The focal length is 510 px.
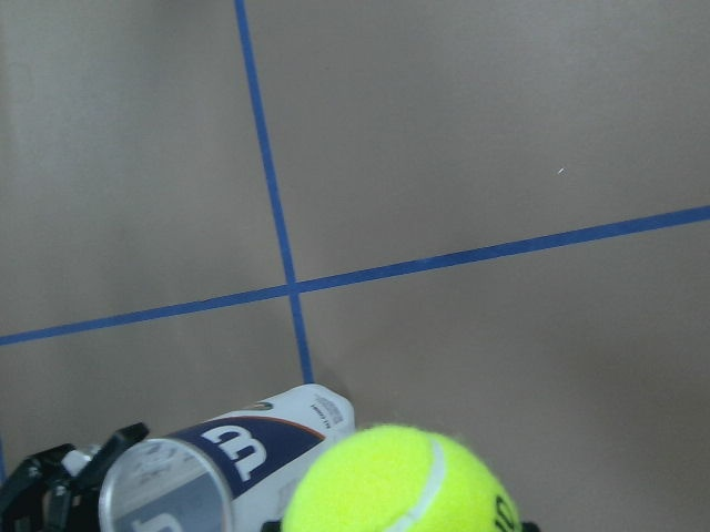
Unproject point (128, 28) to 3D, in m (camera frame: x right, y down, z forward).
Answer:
(-0.229, -0.239, 0.515)

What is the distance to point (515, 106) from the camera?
1.318ft

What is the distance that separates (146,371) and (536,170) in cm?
41.1

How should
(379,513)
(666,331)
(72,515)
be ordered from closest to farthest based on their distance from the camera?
(379,513) < (72,515) < (666,331)

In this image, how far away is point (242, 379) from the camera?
481 millimetres

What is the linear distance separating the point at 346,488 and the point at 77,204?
0.517 metres

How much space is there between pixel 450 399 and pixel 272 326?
171 millimetres

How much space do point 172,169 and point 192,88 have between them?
0.080 m

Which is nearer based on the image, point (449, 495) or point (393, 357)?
point (449, 495)

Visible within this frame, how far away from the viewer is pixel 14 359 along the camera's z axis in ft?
1.871

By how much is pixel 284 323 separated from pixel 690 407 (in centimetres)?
32.5

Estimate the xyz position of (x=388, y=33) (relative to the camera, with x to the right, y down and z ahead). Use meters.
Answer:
(0.028, -0.195, 0.432)

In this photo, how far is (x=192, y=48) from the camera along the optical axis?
1.615 feet

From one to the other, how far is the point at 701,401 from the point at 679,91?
0.224 meters

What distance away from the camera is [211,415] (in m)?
0.492

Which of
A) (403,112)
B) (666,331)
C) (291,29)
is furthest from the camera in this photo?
(291,29)

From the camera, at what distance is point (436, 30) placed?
420 millimetres

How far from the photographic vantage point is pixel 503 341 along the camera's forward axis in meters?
0.407

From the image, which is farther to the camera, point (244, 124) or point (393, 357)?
point (244, 124)

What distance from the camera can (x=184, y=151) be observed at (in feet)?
1.630

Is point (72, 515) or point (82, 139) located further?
point (82, 139)

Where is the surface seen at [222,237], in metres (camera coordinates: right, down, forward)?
(-0.126, -0.025, 0.485)

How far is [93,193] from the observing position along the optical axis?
1.745 feet
